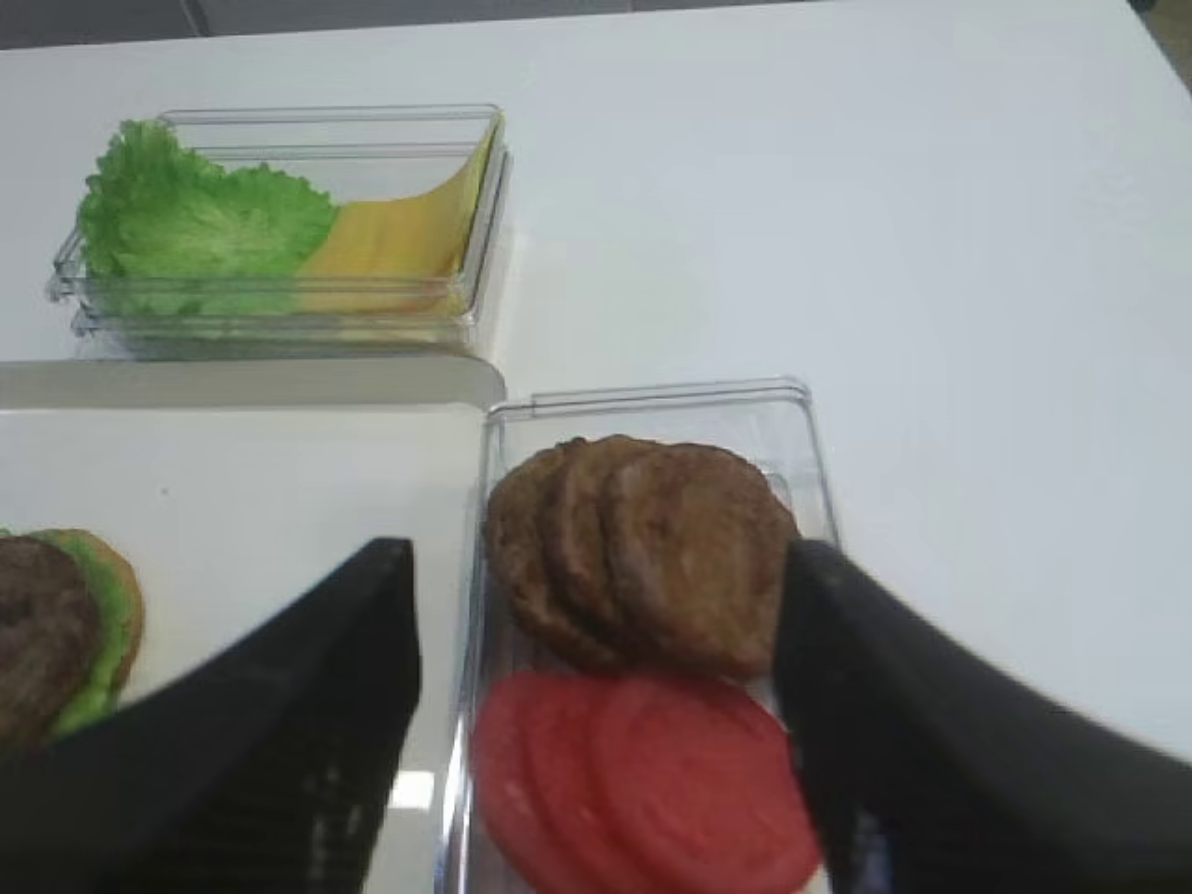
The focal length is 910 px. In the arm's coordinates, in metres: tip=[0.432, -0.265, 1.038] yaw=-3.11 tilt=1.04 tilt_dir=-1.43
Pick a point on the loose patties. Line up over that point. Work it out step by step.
Loose patties: at (643, 548)
Going straight down, the gripper lands at: (699, 875)
Gap right in the picture ~ -0.012 m
Gap up in the picture ~ 0.098 m
Picture right, in the arm's axes = (cos(yaw), sin(yaw)) = (cos(-3.11), sin(-3.11)) = (-1.000, -0.032)
Picture up, in the arm's axes = (-sin(yaw), cos(yaw)) = (0.032, -1.000)
Move = gap right * picture right + gap up * picture up = -0.012 * (-1.000, -0.032) + 0.098 * (0.032, -1.000) = (0.015, -0.098) m
Target = tip + move = (0.432, -0.265) + (0.015, -0.098) = (0.447, -0.363) m
Distance to move = sqrt(0.015**2 + (-0.098)**2) = 0.099 m
Already lined up (within 0.02 m)? 0.099 >= 0.02, so no
